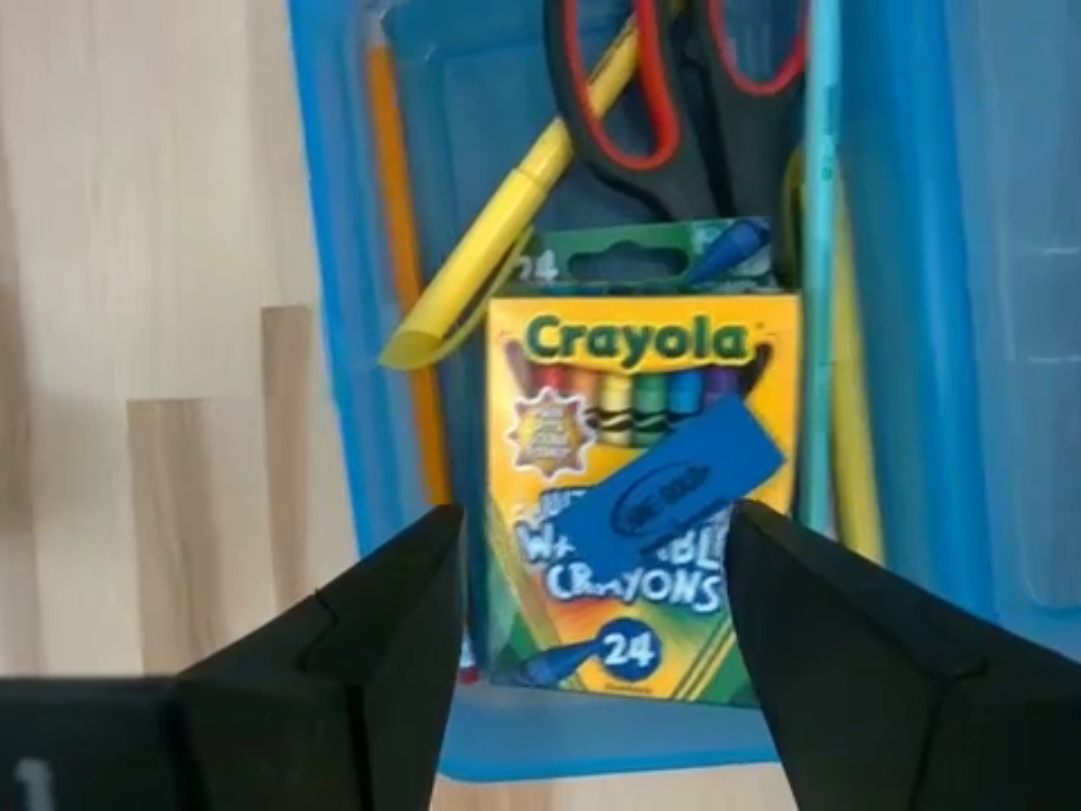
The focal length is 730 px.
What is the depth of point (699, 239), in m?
0.183
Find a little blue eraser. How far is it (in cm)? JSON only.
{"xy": [692, 478], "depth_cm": 16.4}
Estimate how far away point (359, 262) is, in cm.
19.4
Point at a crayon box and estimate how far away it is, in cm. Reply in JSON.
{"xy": [546, 496], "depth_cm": 17.6}
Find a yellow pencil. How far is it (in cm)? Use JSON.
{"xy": [489, 235], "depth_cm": 19.3}
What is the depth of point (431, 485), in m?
0.203
